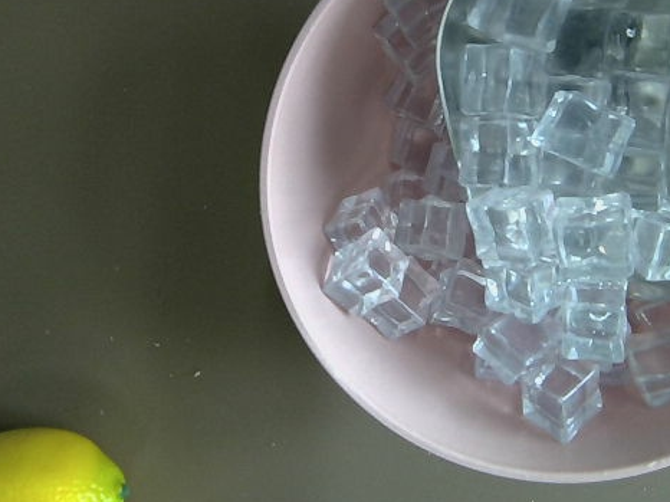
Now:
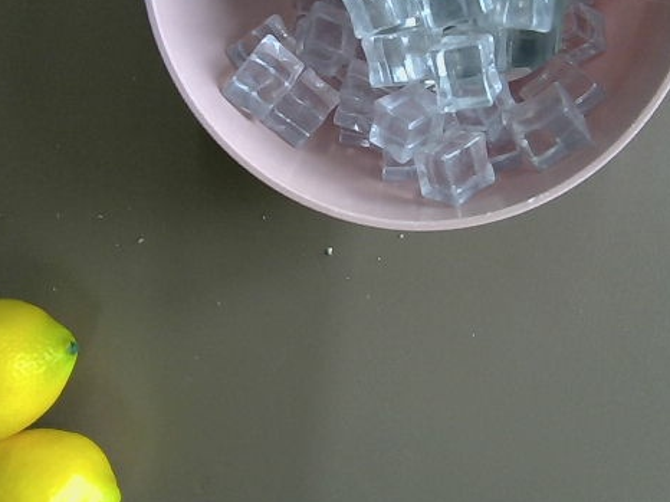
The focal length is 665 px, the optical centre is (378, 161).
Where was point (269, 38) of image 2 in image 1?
[379, 233]
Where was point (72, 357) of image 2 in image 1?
[122, 500]
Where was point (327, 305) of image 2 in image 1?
[386, 457]
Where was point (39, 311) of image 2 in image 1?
[90, 446]
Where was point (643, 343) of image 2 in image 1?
out of view
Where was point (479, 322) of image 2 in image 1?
[541, 490]
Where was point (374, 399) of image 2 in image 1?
out of view
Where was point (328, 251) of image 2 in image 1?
hidden
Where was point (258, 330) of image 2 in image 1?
[311, 474]
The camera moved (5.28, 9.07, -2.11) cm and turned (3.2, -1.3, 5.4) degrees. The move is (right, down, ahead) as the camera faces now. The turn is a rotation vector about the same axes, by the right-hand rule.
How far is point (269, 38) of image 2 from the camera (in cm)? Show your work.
Same point in image 1: (379, 233)
Lens distortion: small
Corrected for the turn = (379, 233) rotated by (-3.2, 1.3, -5.4) degrees = (403, 270)
Shift in y = 270 - 38 = 232 px
Pixels from centre = 270 - 161 = 109 px
Depth = (focal length * move down - pixels from centre * move ahead) / shift = (665 * 9.07 - 109 * (-2.11)) / 232 = (6031.55 - (-229.99)) / 232 = 6261.54 / 232 = 27.0 cm
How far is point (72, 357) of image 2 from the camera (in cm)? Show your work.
Same point in image 1: (122, 500)
Lens distortion: small
Corrected for the turn = (122, 500) rotated by (-3.2, 1.3, -5.4) degrees = (167, 568)
Shift in y = 568 - 357 = 211 px
Pixels from centre = 568 - 161 = 407 px
Depth = (focal length * move down - pixels from centre * move ahead) / shift = (665 * 9.07 - 407 * (-2.11)) / 211 = (6031.55 - (-858.77)) / 211 = 6890.32 / 211 = 32.7 cm
